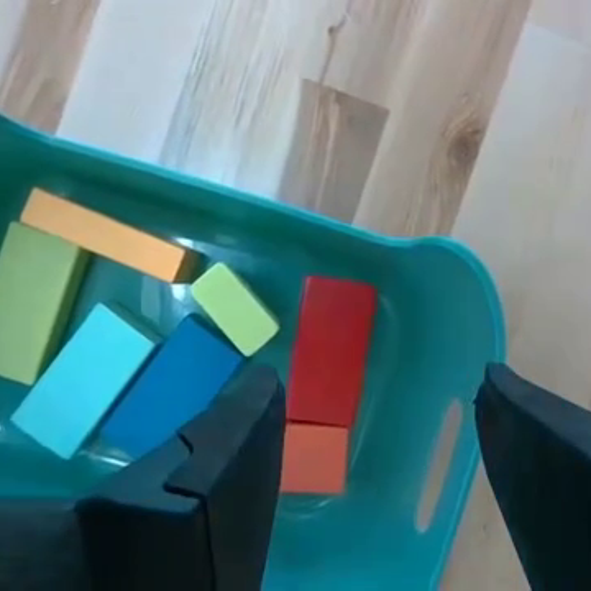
**Which way, left or right in the image, would the light green block at (x=38, y=270) be shoved if the orange block at (x=316, y=442) were pushed straight into it?**
Left

**If an outpainting tool extended the scene outward past the light green block at (x=38, y=270), away from the red block at (x=337, y=309), which border would grow, left or right?**
Left

